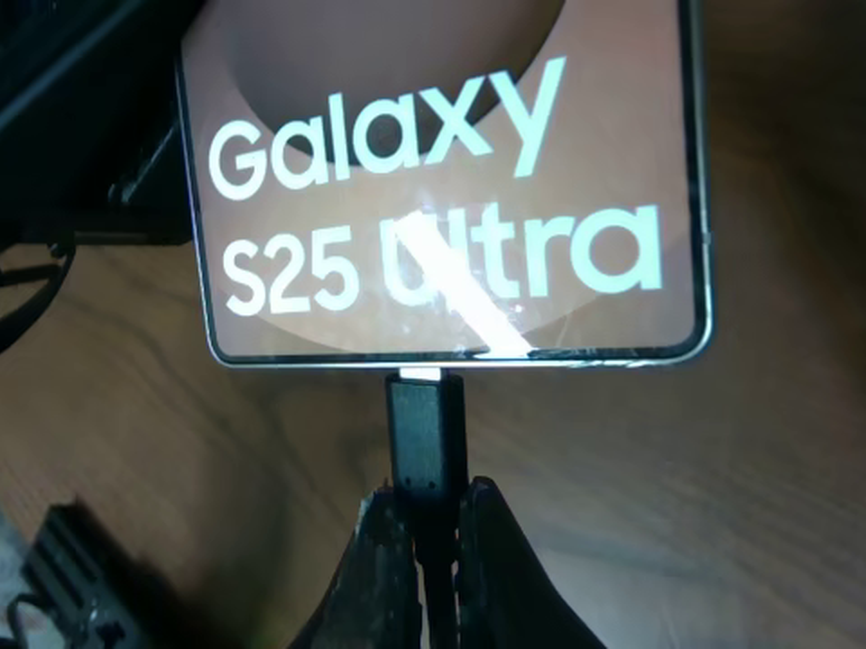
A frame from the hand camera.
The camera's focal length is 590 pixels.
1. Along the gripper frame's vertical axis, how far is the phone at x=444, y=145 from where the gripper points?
6.0 cm up
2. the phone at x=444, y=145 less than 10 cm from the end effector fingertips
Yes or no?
yes
